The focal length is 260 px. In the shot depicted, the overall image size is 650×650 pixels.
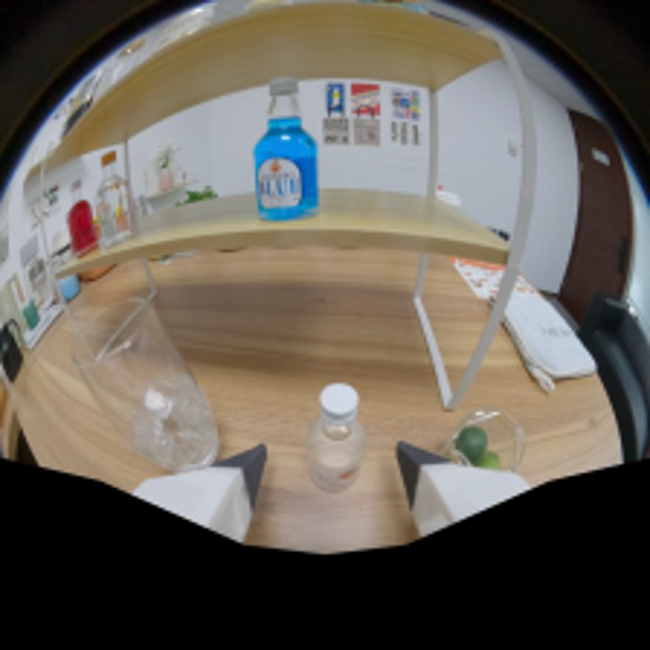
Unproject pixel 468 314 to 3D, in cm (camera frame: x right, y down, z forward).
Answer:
(21.7, -1.8, 34.0)

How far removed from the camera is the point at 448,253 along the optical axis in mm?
127

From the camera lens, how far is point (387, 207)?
7.20 inches

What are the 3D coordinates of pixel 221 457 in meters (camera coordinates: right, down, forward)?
(-0.086, 0.109, 0.180)

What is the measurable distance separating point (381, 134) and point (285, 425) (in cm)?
193.6

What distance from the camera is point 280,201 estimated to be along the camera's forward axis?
5.23 inches

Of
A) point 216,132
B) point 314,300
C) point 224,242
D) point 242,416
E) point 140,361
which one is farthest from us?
point 216,132

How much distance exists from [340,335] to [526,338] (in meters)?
0.259

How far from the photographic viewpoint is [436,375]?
0.247 metres

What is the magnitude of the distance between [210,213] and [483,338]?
0.249 m

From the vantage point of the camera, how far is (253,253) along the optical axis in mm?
541

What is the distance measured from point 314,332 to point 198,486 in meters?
0.248

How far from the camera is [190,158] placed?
130.7cm

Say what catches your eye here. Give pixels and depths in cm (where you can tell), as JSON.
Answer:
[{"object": "blue bottle", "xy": [285, 158], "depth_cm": 11.8}, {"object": "tall clear glass", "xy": [146, 381]}, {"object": "red bottle", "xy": [82, 227]}, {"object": "small clear bottle", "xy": [338, 439]}, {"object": "wooden table", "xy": [291, 326], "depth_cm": 32.3}]

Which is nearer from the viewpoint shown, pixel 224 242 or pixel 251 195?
pixel 224 242

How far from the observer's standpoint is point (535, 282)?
1.885m

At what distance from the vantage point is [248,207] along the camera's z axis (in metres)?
0.198

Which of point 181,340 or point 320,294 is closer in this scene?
point 181,340
